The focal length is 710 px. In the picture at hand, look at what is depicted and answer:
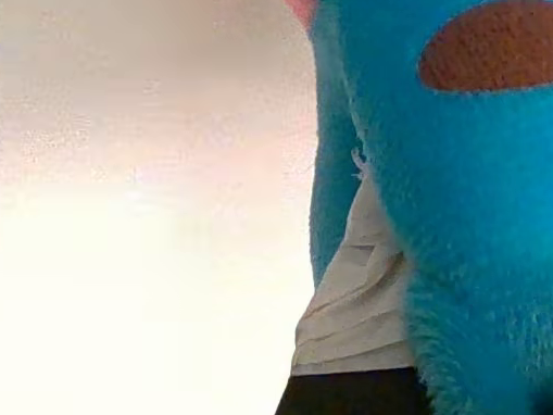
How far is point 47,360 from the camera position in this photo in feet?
0.824

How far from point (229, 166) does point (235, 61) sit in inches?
1.79

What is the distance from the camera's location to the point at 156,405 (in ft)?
0.825

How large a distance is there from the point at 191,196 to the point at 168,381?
66mm

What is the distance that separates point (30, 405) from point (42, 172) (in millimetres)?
78

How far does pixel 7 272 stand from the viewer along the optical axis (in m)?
0.257

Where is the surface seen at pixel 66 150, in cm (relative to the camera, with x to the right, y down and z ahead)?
(-7.3, -2.1, 27.2)

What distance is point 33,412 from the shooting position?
246 mm

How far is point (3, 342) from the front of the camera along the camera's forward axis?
0.823 ft

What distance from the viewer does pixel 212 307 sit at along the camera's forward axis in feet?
0.865

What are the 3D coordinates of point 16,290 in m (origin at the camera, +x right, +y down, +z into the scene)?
(-0.083, 0.027, 0.256)

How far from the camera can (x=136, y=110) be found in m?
0.280

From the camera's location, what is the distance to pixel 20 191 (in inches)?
10.45

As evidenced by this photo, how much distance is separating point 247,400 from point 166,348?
0.109ft

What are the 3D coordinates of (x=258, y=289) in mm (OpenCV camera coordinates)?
(-5, 30, 268)

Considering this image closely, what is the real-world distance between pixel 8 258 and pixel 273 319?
91 mm

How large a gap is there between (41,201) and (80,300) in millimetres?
38

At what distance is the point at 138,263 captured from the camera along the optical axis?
26.4cm
